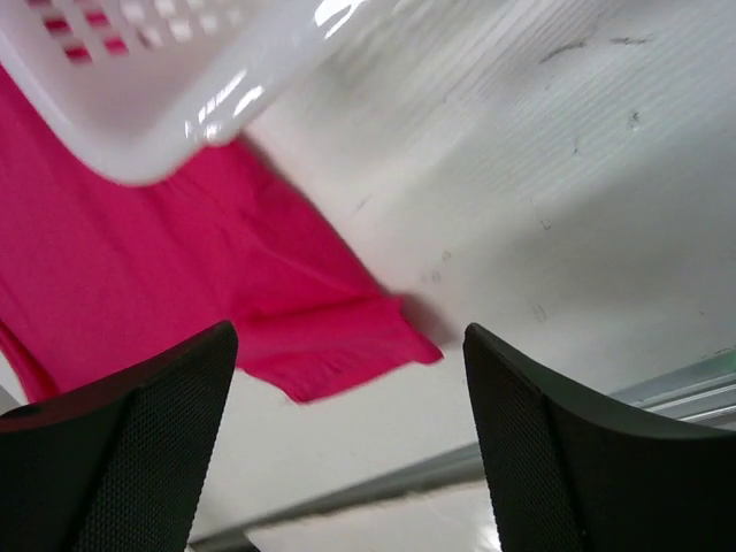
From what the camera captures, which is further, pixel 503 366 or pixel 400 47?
pixel 400 47

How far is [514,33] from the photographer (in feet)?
0.544

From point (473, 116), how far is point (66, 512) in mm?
182

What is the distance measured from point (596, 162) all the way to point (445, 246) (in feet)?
0.249

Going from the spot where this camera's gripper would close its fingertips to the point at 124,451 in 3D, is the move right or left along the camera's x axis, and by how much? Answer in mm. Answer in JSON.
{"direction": "left", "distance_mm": 39}

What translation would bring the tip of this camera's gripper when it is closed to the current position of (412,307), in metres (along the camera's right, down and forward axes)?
(0.031, -0.003, 0.102)

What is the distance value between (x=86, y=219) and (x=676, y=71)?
37.5cm

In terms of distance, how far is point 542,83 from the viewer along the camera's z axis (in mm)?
170

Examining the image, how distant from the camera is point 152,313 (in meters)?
0.374

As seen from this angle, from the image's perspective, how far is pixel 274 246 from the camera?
0.851 ft

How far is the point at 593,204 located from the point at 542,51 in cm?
6.3

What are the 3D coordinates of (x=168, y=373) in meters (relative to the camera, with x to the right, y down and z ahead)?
(-0.045, 0.020, 0.100)

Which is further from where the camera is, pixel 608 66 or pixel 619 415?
pixel 608 66

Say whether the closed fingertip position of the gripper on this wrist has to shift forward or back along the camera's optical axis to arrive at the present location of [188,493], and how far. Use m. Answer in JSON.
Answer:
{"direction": "back", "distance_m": 0.038}

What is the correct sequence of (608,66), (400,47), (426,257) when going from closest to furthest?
(608,66)
(400,47)
(426,257)

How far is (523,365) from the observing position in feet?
0.352

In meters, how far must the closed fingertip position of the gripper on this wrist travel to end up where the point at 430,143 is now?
0.100

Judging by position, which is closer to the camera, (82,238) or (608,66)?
(608,66)

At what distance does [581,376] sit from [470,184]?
0.366 ft

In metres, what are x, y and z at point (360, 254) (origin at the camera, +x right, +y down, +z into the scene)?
(-0.004, -0.015, 0.248)

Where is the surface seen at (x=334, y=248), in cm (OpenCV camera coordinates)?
(-1.9, -1.9, 25.0)

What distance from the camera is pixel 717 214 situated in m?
0.164

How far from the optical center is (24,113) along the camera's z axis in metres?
0.308

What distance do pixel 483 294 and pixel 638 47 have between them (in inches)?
4.69

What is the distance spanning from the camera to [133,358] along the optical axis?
0.425 m

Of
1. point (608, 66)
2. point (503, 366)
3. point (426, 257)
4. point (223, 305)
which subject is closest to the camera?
point (503, 366)

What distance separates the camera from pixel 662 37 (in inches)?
5.80
